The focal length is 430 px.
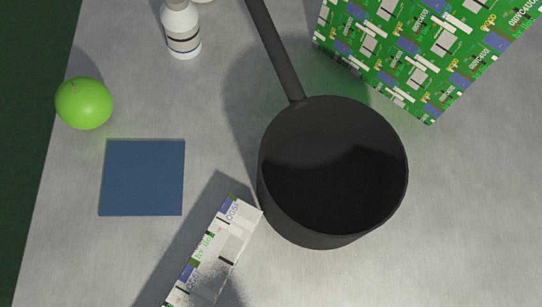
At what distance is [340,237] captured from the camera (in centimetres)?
45.3

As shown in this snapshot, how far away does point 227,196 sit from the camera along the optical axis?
51.9 centimetres

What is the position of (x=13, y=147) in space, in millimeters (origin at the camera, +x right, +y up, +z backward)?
(-805, 19, -1359)

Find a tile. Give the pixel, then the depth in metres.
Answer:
(143, 178), 0.552 metres

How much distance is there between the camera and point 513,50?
68.1 centimetres

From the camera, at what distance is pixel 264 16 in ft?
1.72

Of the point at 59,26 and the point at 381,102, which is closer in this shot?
the point at 381,102

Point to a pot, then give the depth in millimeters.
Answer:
(325, 160), 582 millimeters

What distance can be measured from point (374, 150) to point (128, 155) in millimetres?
319

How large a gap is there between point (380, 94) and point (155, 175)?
336 mm

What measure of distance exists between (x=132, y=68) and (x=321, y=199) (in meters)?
0.32

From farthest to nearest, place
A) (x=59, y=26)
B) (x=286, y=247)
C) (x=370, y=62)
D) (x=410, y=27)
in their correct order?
(x=59, y=26)
(x=370, y=62)
(x=286, y=247)
(x=410, y=27)

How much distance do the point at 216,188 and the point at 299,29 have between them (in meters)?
0.28

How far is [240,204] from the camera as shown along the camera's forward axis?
516 mm

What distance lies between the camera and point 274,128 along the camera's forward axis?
20.44 inches

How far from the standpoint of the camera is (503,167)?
605 millimetres

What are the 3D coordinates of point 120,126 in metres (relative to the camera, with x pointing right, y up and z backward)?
(-0.201, 0.036, -0.580)

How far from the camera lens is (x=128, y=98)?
0.60 metres

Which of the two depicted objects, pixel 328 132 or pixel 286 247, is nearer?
pixel 286 247
